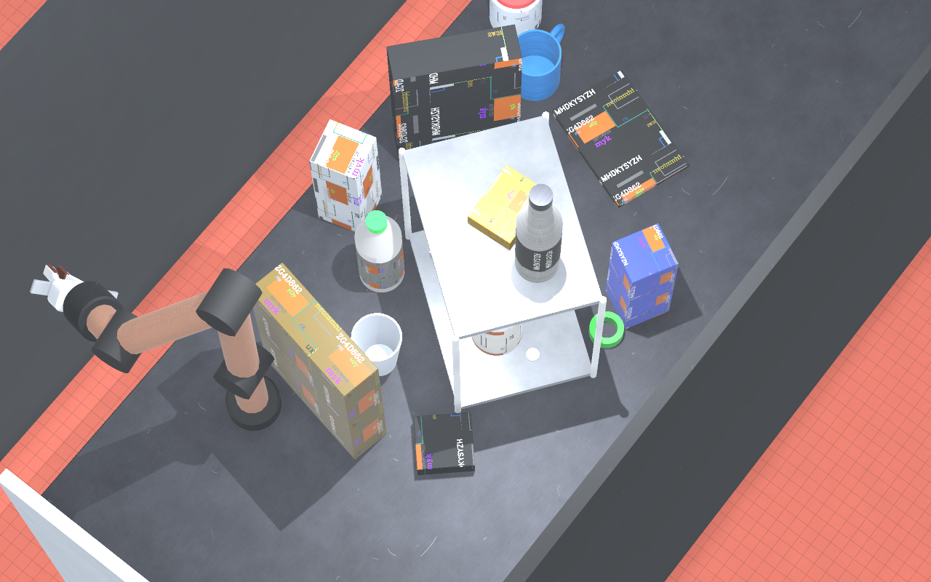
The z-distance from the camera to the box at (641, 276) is 338cm.
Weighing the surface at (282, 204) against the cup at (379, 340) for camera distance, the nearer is the cup at (379, 340).
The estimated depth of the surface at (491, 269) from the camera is 326cm.
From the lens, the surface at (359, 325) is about 347cm away.
